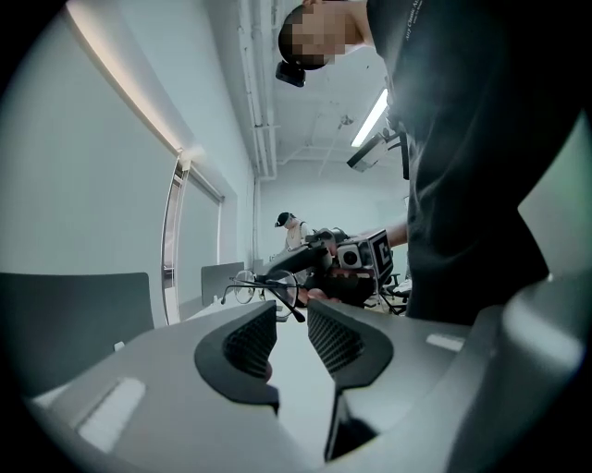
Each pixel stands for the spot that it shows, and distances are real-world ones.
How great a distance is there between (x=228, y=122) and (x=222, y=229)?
1.096 m

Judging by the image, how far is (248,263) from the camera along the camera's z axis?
6.326 feet

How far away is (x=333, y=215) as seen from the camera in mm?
2404

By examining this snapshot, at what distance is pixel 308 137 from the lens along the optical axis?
1.826 metres

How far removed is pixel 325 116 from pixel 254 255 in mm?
2283

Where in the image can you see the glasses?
[267,285]

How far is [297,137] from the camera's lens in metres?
1.809

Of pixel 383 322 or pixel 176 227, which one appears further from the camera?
pixel 176 227

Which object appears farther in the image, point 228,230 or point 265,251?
point 265,251

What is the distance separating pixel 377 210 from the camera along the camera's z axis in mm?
2433

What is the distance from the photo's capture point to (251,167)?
81.71 inches

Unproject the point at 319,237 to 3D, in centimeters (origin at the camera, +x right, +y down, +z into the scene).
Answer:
(3.9, 0.4, 22.4)

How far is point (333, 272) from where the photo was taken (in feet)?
0.640

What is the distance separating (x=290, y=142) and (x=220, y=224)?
1579 millimetres

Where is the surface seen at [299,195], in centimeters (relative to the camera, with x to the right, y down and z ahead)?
(6.4, -71.4, 243.0)

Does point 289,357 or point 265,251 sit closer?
point 289,357

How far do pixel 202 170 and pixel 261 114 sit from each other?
96.1 centimetres

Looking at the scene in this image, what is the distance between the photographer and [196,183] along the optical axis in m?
0.931
